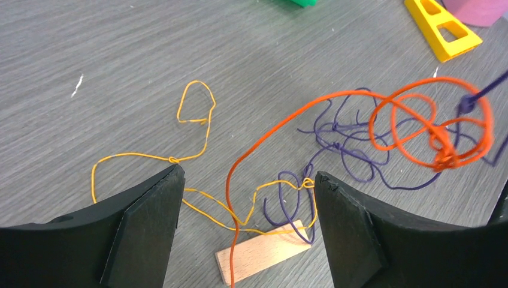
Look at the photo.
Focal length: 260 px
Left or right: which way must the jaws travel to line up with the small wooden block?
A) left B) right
B
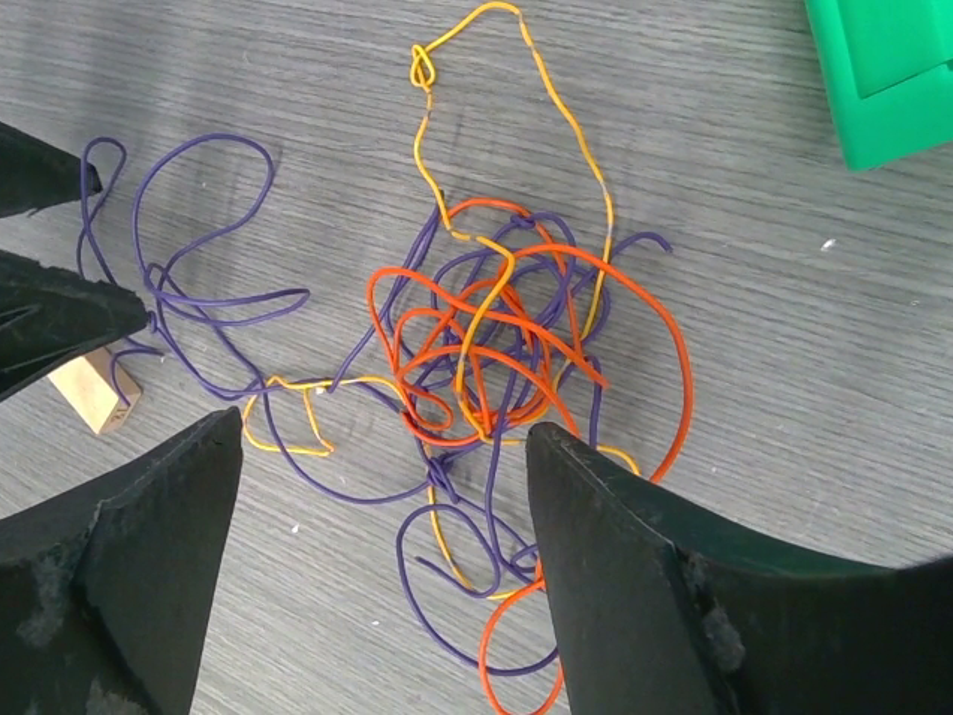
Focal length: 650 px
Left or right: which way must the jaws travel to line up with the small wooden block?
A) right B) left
B
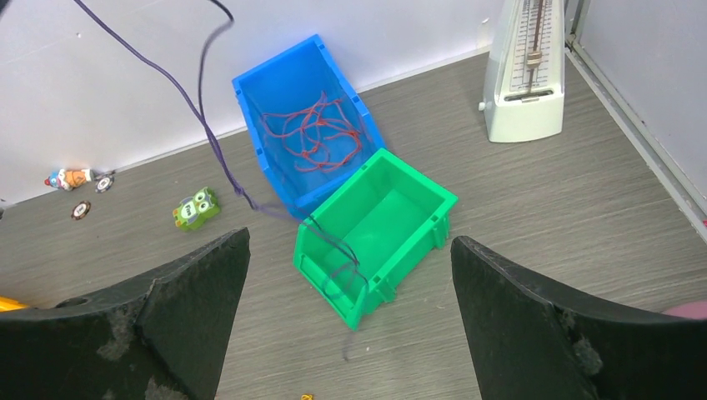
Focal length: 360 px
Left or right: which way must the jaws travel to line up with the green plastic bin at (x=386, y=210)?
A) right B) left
A
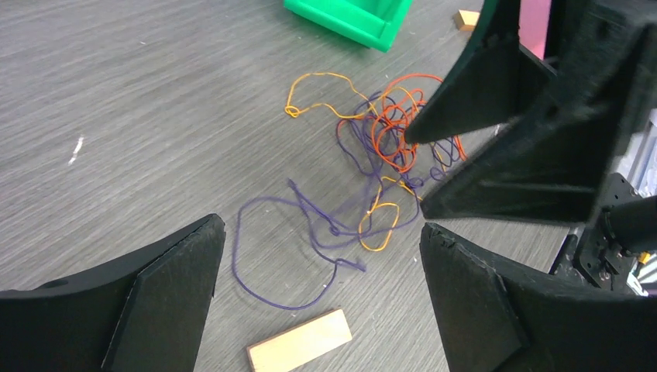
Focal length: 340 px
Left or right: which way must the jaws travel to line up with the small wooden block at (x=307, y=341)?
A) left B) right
A
